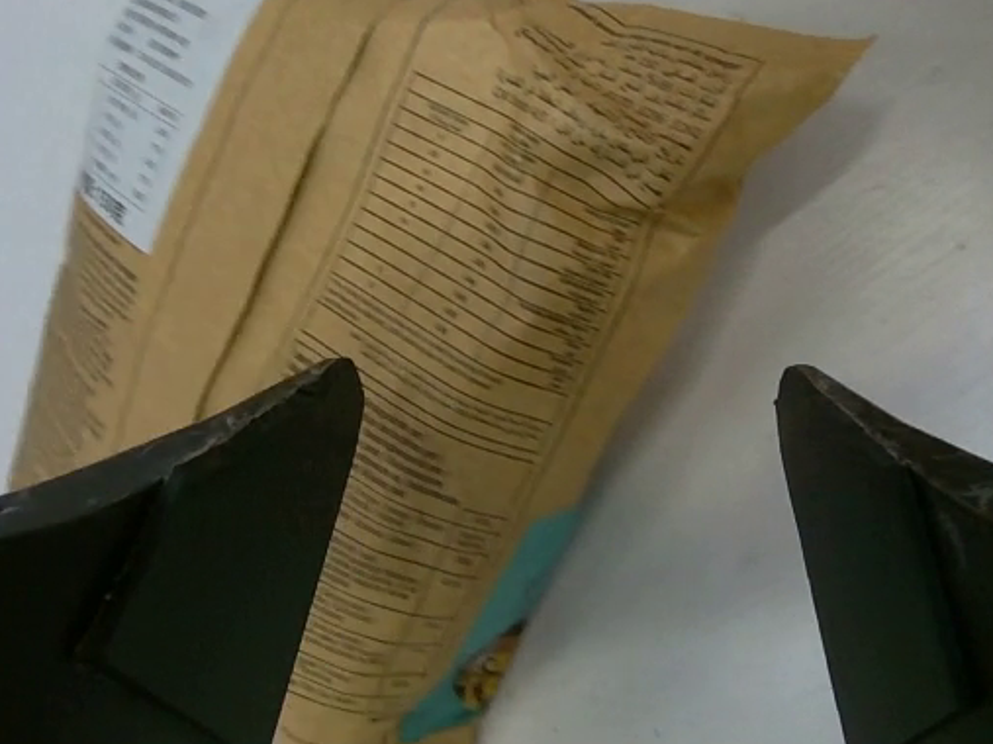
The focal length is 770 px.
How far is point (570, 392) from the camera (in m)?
0.176
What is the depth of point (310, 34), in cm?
17.9
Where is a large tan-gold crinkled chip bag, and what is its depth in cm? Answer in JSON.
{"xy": [373, 269], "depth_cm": 17.4}
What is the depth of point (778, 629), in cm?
20.0
